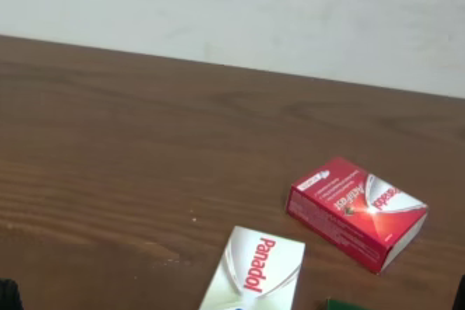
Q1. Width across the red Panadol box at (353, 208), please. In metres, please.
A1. About 0.088 m, judging by the image.

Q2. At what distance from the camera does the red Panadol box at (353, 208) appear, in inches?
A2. I'd estimate 13.4 in.

